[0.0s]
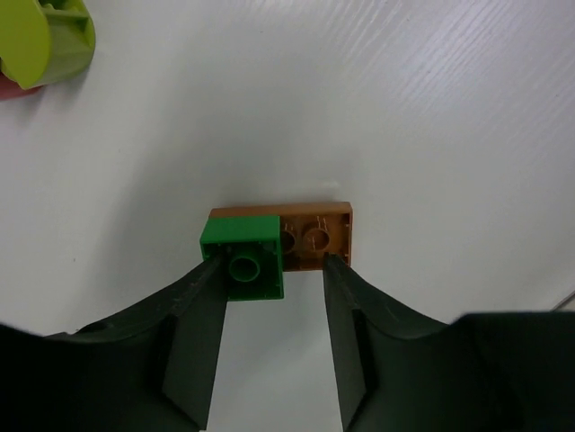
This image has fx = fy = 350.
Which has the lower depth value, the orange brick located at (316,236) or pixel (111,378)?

pixel (111,378)

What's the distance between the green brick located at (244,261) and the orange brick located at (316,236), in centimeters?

about 3.4 centimeters

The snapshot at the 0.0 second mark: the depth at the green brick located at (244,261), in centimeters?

about 14.9 centimeters

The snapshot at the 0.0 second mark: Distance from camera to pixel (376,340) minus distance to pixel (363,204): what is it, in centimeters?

about -11.1 centimeters

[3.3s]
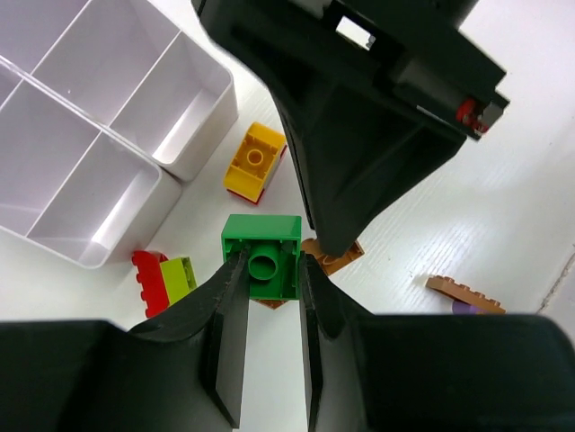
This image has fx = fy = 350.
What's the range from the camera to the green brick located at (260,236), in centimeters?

about 13.7 centimeters

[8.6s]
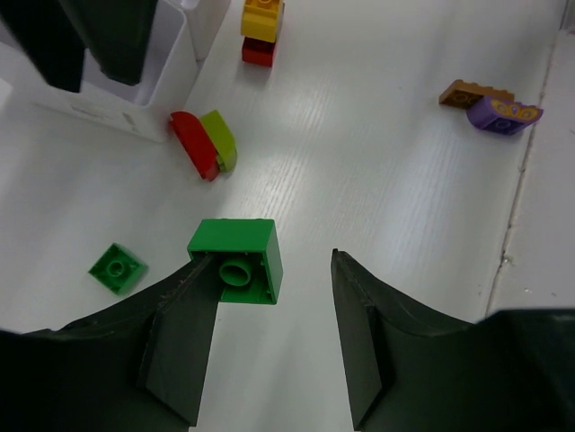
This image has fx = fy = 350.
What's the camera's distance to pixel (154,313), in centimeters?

about 8.3 centimeters

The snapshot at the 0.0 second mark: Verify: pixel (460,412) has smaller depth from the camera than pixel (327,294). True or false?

true

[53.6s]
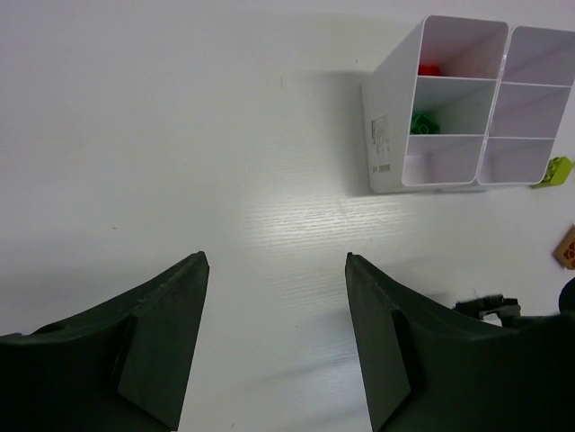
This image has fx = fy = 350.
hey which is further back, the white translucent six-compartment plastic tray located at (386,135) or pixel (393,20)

pixel (393,20)

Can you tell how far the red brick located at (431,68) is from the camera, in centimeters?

about 41.0 centimeters

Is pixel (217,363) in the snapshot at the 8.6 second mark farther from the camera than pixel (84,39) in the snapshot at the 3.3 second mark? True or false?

true

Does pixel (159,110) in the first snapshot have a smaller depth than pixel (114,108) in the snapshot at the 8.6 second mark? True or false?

true

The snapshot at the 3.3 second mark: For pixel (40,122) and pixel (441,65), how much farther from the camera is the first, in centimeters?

about 16.2 centimeters

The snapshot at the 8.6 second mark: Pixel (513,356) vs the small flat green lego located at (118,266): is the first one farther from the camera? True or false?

false

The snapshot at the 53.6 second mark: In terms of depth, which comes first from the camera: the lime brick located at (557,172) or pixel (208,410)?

pixel (208,410)

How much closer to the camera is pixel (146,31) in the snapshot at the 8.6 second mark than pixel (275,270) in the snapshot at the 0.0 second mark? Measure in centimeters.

2.9 centimeters

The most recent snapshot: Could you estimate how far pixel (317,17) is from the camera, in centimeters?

about 42.8 centimeters

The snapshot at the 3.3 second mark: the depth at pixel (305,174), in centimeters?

about 13.3 centimeters

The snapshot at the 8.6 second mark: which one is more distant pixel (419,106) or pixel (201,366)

pixel (419,106)

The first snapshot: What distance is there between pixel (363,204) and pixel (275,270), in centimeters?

about 5.5 centimeters

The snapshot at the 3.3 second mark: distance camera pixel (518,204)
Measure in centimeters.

about 35.6 centimeters

